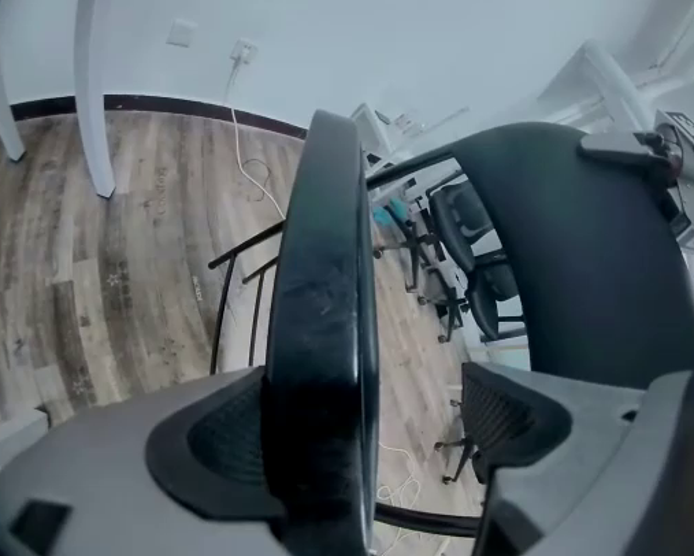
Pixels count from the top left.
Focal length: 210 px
Question: please estimate depth for the point at [383, 128]
[inches] Digits only.
Answer: 39

Question: Find out if the point at [215, 247] is farther than 10 inches from the camera
Answer: Yes.

Question: The point at [383, 128] is how far from the point at [215, 247] in inches? Digits only.
Answer: 41

Question: Pick the farther one: the point at [449, 203] or the point at [221, 281].
Answer: point at [449, 203]

Question: Let me know the depth of the point at [323, 107]. [inches] Digits only.
Answer: 37

